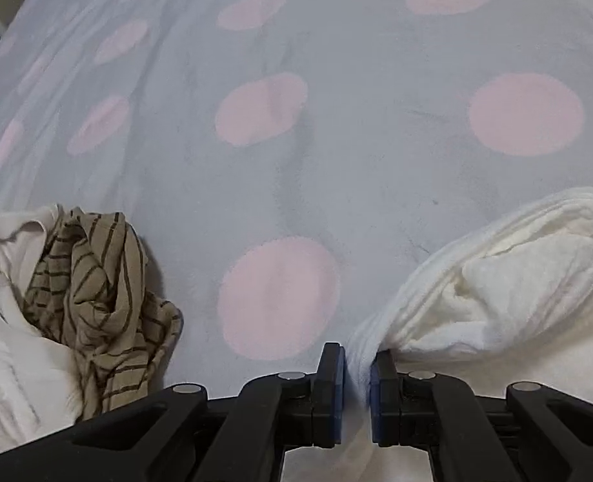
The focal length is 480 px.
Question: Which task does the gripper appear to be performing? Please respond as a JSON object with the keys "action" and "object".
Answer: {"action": "gripping", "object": "white cloth"}

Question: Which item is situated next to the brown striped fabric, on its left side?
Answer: A white fabric item.

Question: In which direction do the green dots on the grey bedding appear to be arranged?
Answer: The dots are pink, not green.

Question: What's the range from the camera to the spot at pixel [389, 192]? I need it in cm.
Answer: 27.1

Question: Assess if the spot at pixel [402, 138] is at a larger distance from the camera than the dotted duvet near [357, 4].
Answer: No

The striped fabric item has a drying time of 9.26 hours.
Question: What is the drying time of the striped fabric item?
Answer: The drying time of the striped fabric item is 9.26 hours.

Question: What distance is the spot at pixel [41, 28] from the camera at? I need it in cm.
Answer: 68.2

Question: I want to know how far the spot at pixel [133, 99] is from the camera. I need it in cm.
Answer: 42.1

